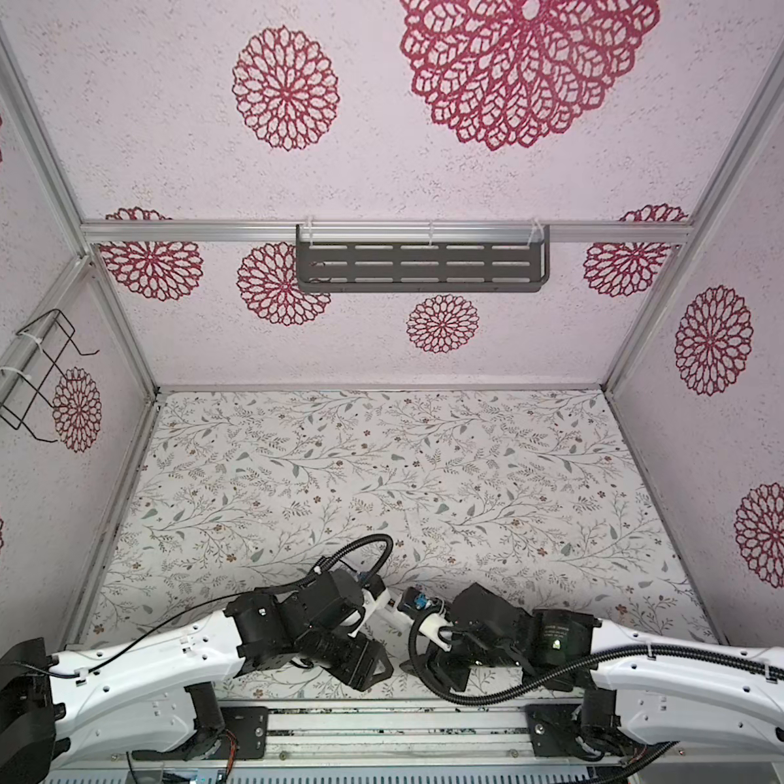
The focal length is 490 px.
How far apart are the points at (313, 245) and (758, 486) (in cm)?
90.5
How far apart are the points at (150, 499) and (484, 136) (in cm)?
94.5
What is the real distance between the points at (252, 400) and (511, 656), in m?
0.852
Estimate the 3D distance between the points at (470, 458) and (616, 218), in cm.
56.0
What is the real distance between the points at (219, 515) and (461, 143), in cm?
83.3
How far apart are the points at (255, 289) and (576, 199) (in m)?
0.668
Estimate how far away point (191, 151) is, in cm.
84.6
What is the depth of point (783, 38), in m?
0.732
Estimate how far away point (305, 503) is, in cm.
102.1
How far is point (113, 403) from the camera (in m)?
1.108
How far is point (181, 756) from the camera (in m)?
0.667
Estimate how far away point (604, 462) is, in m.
1.093
